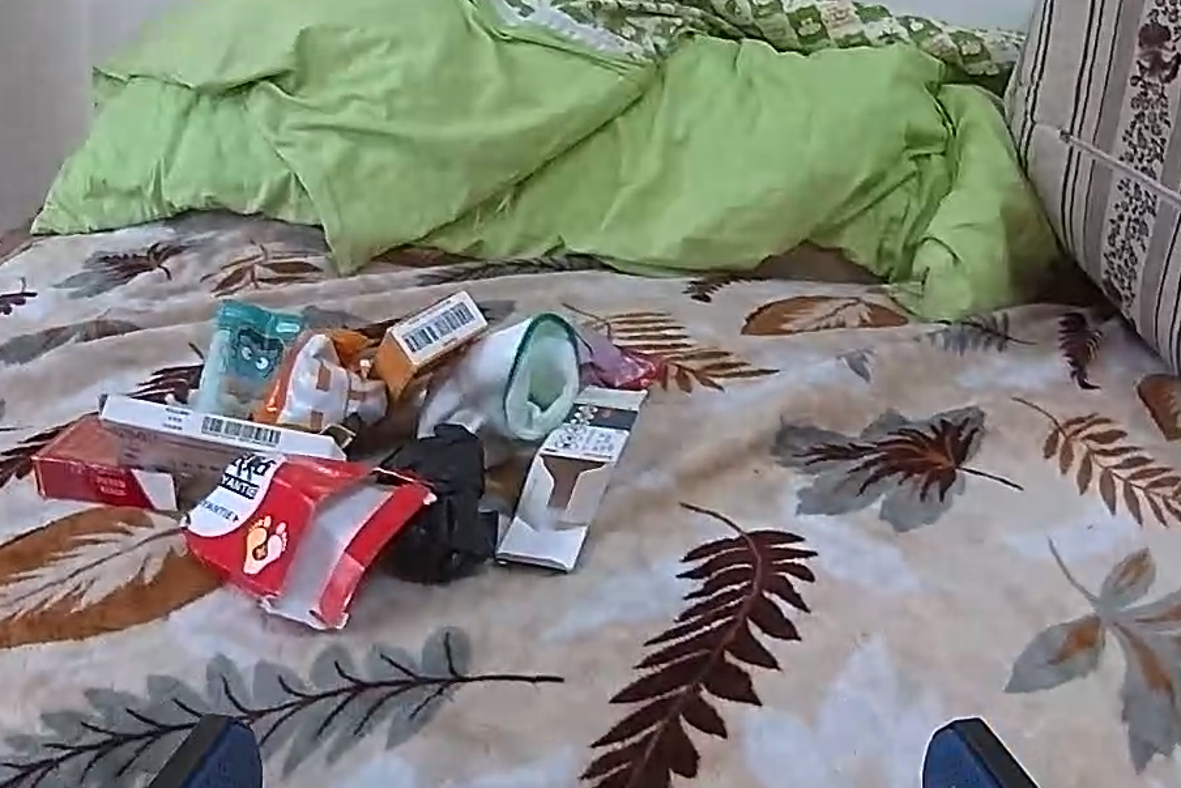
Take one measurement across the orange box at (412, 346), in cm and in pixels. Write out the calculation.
True span ≈ 6.4 cm
Opposite edges: (370, 377), (476, 302)
Span in pixels = sqrt((476 - 370)^2 + (377 - 302)^2) = 130 px
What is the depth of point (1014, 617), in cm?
31.2
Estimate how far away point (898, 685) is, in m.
0.27
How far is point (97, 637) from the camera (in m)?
0.27
